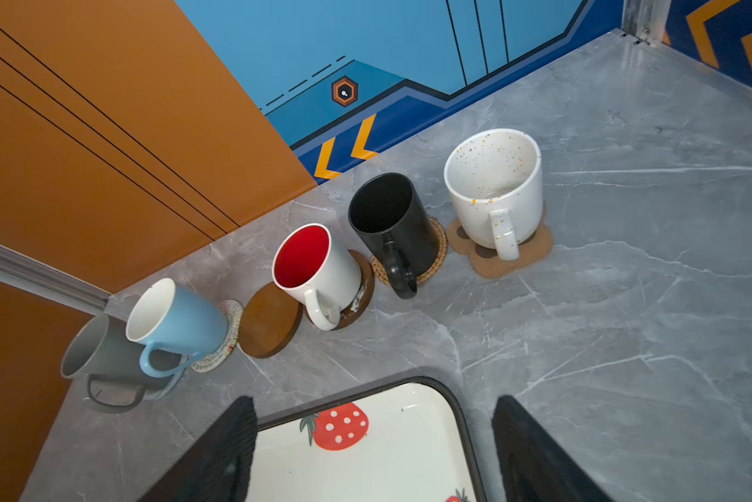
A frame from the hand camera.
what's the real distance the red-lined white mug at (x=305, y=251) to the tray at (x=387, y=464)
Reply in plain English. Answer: The distance of the red-lined white mug at (x=305, y=251) from the tray at (x=387, y=464) is about 9.4 inches.
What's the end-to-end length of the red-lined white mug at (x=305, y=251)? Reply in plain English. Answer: Physically, the red-lined white mug at (x=305, y=251) is about 4.4 inches in length.
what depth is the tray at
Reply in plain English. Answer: The distance between the lens and the tray is 11.4 inches.
